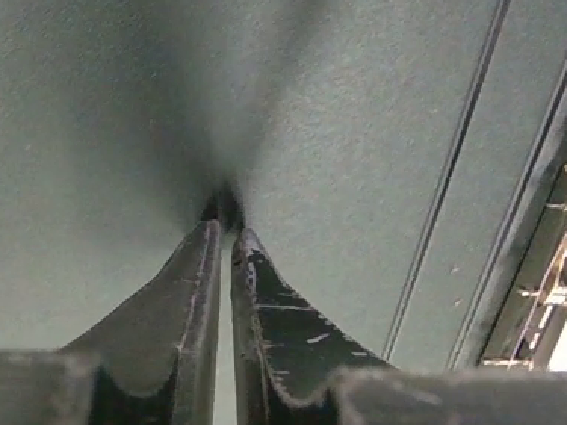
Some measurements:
The z-distance from the camera to the point at 347,189 is 15.7 centimetres.
The z-distance from the camera to the point at 20,0 is 12.0 centimetres.
The z-distance from the camera to the point at 307,3 is 13.2 centimetres.
The z-distance from the camera to the point at 347,152 is 15.2 centimetres.
The z-distance from the camera to the point at 327,173 is 15.4 centimetres.
